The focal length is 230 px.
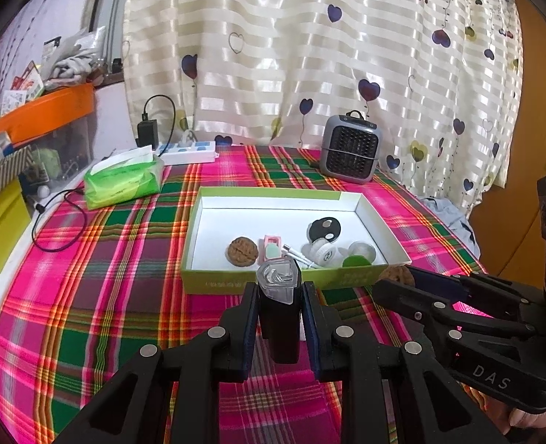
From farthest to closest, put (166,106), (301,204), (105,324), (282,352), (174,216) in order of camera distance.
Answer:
1. (166,106)
2. (301,204)
3. (174,216)
4. (105,324)
5. (282,352)

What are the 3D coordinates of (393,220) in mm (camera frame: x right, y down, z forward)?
(208, -5, 351)

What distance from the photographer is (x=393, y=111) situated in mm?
517

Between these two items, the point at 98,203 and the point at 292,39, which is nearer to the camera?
the point at 98,203

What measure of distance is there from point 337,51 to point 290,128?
24.4cm

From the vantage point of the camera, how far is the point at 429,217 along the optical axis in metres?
0.39

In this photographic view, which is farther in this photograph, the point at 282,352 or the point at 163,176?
the point at 163,176

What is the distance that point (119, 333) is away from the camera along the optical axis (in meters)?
0.15

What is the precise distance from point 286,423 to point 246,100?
57.1 cm

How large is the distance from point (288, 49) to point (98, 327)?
61.0 centimetres

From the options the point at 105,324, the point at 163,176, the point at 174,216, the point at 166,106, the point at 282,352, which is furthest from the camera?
the point at 166,106

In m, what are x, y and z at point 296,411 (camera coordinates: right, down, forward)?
(0.016, 0.139, 0.122)

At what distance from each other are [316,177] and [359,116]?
17.2cm

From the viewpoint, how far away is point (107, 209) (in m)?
0.29

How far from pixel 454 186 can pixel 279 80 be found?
794 millimetres

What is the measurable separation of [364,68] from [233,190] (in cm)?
50.1

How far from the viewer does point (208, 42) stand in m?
0.35

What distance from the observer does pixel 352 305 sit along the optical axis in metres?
0.21

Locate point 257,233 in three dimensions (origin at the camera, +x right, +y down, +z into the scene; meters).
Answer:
(-0.020, 0.015, 0.281)

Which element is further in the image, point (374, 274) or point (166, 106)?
point (166, 106)

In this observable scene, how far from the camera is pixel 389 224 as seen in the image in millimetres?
338

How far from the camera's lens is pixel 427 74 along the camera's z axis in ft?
1.49

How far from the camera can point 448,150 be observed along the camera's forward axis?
657 mm
